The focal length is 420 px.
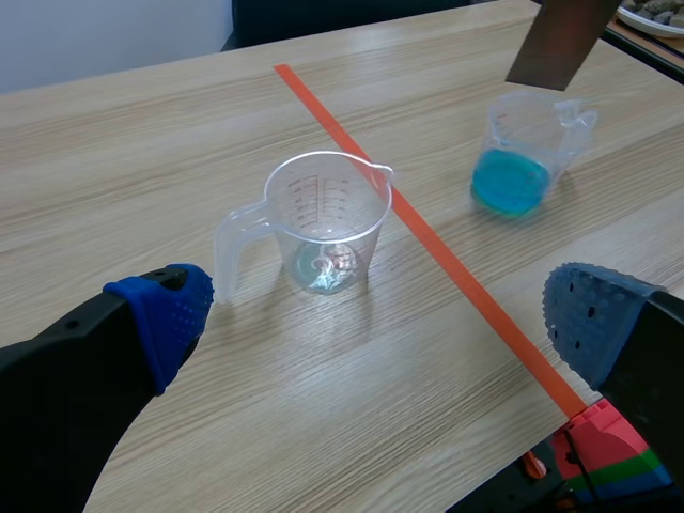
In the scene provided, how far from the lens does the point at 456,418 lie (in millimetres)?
302

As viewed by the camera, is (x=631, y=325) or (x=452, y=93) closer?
(x=631, y=325)

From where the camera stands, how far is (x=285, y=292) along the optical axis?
0.355 metres

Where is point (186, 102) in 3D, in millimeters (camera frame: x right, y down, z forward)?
(-193, -197, 505)

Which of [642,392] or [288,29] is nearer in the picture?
[642,392]

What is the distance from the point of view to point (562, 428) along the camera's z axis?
0.300 meters

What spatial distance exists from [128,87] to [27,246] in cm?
25.5

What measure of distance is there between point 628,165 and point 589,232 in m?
0.146

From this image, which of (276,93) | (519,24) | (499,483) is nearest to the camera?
(499,483)

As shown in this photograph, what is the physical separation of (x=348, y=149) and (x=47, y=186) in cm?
30.8

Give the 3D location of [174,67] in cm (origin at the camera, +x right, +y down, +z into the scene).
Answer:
(-22.5, -26.0, 54.8)

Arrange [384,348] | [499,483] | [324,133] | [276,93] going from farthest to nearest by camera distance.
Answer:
[276,93] > [324,133] > [384,348] > [499,483]

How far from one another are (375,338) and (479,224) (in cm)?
17.0

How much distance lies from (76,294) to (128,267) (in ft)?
0.144

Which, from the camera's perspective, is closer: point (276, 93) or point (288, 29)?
point (276, 93)

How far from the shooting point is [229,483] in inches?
10.44

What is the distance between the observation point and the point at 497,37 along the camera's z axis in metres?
0.674

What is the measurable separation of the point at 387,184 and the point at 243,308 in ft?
0.499

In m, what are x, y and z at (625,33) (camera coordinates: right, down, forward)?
(0.480, -0.398, 0.713)

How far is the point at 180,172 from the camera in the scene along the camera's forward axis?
43.1 centimetres

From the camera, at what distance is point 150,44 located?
1.184 meters

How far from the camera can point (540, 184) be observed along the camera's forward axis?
399 millimetres

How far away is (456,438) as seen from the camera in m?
0.293
